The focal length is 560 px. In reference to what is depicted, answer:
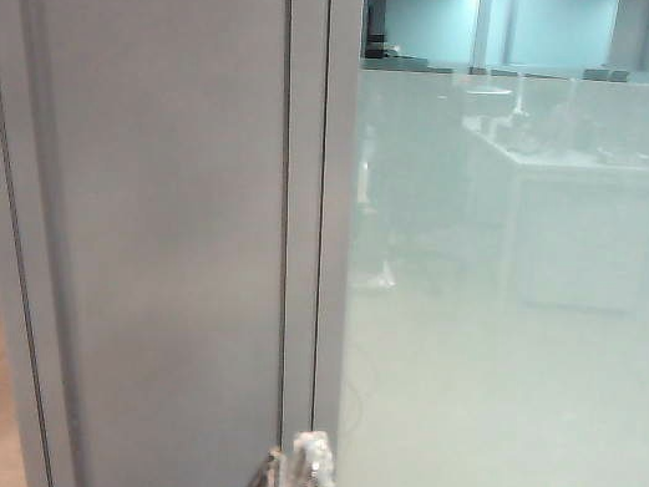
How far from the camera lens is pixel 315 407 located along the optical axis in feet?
1.662

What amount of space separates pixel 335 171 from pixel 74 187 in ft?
0.717

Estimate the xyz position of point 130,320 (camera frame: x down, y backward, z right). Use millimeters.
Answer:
(69, -511, -172)

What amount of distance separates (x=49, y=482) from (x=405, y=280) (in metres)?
0.395

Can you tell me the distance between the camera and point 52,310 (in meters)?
0.506

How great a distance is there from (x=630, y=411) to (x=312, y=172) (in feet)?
1.188

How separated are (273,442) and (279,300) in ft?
0.468

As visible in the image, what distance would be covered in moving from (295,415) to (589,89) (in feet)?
1.227

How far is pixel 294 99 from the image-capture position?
1.434 ft

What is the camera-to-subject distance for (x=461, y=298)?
49.9cm

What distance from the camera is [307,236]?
46.9 centimetres

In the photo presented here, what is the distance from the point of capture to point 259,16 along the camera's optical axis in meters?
0.428

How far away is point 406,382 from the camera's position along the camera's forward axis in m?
0.521

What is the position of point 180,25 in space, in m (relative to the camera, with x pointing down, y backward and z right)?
(-0.166, -0.437, -0.110)

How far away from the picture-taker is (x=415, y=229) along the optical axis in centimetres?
48.7

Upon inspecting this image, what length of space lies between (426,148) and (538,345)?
20.4cm

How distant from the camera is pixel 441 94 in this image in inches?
18.08

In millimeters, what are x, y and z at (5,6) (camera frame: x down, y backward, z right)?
(-178, -434, -239)
